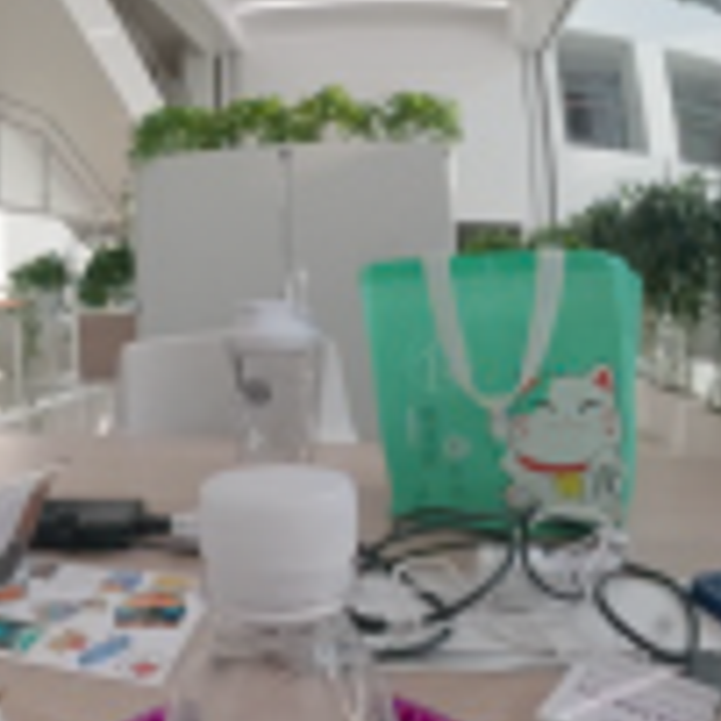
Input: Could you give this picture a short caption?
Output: Cluttered table in a bright, plant-filled space
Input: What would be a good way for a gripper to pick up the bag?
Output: By its white strap handles
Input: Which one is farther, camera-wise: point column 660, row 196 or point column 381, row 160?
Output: point column 660, row 196
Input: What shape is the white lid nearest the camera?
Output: A short cylinder with rounded edges
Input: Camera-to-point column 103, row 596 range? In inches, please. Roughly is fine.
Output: 16
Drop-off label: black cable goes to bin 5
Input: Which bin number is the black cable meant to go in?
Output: Bin 5
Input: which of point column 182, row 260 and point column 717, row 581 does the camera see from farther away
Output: point column 182, row 260
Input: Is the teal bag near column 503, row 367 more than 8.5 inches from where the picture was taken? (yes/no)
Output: Yes.
